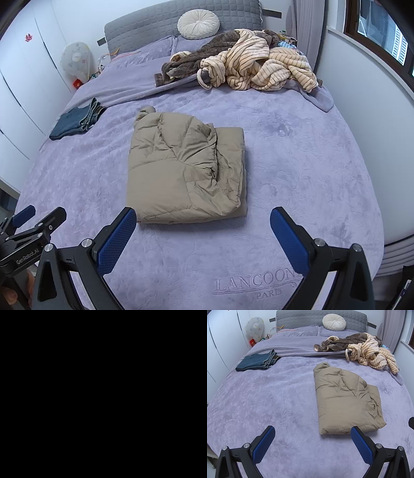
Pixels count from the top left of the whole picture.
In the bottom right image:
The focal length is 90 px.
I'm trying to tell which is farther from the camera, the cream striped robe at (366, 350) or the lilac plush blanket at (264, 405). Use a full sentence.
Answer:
Given the cream striped robe at (366, 350) and the lilac plush blanket at (264, 405), the farther one from the lens is the cream striped robe.
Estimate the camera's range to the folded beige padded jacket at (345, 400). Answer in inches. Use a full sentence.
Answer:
Seen from the camera, the folded beige padded jacket at (345, 400) lies at a depth of 12.7 inches.
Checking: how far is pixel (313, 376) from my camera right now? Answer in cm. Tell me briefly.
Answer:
From the lens, pixel (313, 376) is about 55.6 centimeters away.
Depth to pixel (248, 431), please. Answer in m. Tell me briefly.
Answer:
The depth of pixel (248, 431) is 0.343 meters.
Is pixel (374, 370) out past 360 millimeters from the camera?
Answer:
yes
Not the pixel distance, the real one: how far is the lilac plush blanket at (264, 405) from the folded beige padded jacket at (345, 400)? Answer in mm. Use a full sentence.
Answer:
As the crow flies, the lilac plush blanket at (264, 405) to the folded beige padded jacket at (345, 400) is 386 millimeters.
